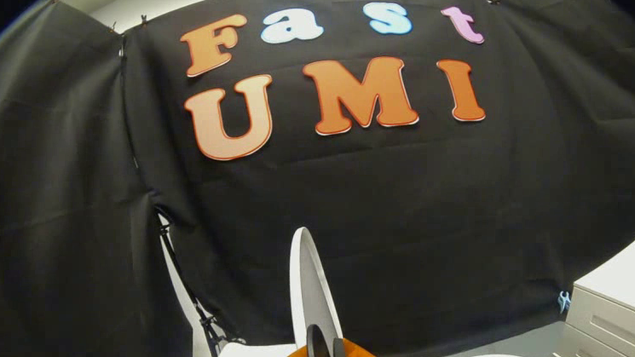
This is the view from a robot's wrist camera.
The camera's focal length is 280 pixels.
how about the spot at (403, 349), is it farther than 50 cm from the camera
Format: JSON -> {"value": true}
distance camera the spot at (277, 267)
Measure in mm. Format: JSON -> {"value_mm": 1058}
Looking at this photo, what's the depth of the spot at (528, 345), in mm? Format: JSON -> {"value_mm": 896}
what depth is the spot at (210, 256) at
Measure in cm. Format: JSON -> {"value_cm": 111}
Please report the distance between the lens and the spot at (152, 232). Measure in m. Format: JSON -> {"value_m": 0.94}
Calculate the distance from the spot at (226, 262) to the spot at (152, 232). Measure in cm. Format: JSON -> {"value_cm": 36}
